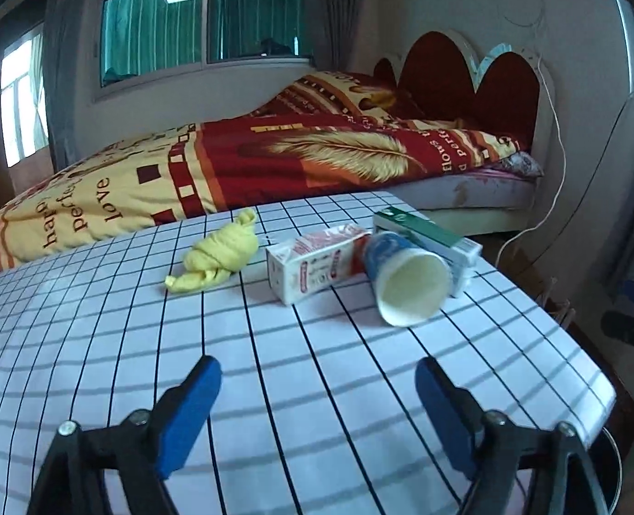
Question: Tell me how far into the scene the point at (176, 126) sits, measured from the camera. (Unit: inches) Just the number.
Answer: 61.7

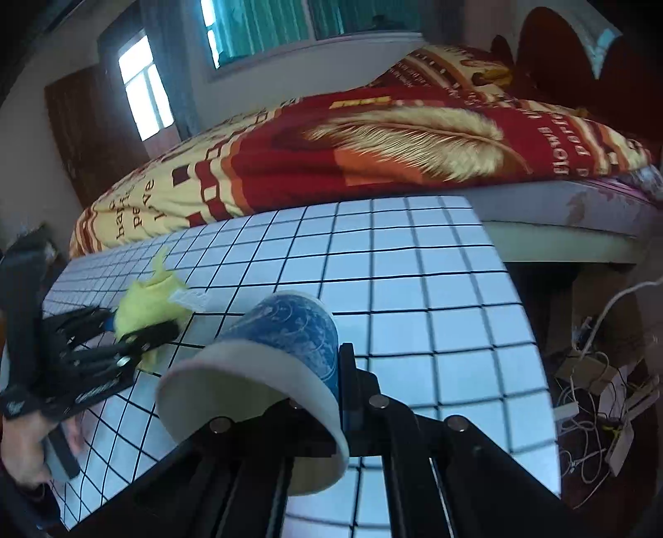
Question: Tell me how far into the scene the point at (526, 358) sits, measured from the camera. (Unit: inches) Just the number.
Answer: 5.4

